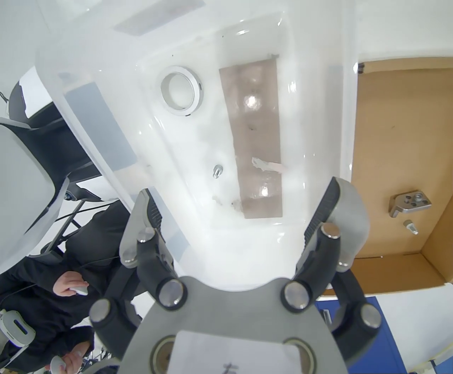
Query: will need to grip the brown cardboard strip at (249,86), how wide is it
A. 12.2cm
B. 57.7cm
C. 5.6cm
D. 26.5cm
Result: C
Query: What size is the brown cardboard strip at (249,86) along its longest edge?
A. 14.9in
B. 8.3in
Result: B
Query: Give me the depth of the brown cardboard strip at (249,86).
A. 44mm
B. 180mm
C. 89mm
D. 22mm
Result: B
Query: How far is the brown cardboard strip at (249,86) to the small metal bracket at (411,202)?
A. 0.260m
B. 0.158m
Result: A
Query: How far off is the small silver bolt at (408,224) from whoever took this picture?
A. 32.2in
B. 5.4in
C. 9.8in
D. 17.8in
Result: C
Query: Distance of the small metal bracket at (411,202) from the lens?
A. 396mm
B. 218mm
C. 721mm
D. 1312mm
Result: B
